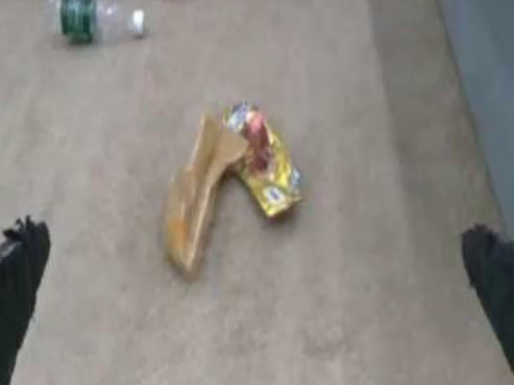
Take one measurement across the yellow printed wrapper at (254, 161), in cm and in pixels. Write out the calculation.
Actual size ~ 7.5 cm
Edges: (237, 173), (282, 143)
Size in pixels = sqrt((282 - 237)**2 + (173 - 143)**2) = 54 px
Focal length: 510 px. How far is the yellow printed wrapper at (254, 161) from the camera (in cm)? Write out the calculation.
Distance = focal length * actual size / size in pixels = 510 * 7.5 / 54 = 70.8 cm
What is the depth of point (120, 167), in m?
0.734
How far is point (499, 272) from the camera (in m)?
0.109
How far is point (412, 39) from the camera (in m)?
0.859
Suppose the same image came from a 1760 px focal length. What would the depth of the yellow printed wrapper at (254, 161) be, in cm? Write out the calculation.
Distance = focal length * actual size / size in pixels = 1760 * 7.5 / 54 = 244.4 cm
